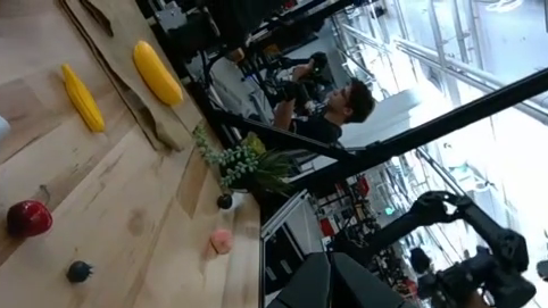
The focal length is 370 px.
In the gripper's frame, what is the left/right and up/down move toward the yellow toy banana @ (80, 96) in mm? -> 219mm to the left; 37mm up
what depth is the yellow toy banana @ (80, 96) at
(Unit: mm) -> 343mm
